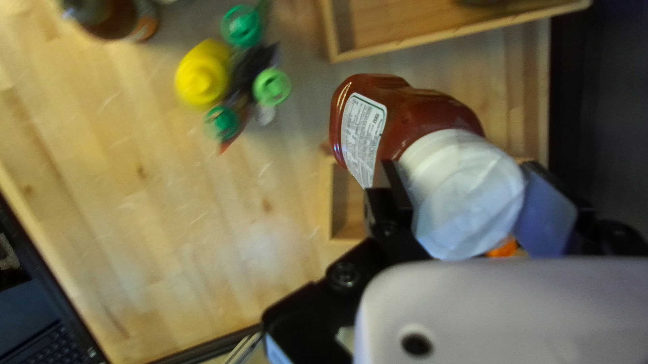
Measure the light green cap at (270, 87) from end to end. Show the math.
True size ≈ 3.5 cm
Opposite edges: (257, 101), (285, 73)
Apparent size = √((285 - 257)² + (101 - 73)²) = 40 px
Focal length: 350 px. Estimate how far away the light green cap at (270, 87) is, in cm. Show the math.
Distance from the camera = focal length · true size / apparent size = 350 · 3.5 / 40 = 30.6 cm
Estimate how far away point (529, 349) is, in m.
0.065
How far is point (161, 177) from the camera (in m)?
0.474
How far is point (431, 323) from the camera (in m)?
0.075
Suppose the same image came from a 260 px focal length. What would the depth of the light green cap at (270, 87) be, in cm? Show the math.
Distance from the camera = focal length · true size / apparent size = 260 · 3.5 / 40 = 22.8 cm
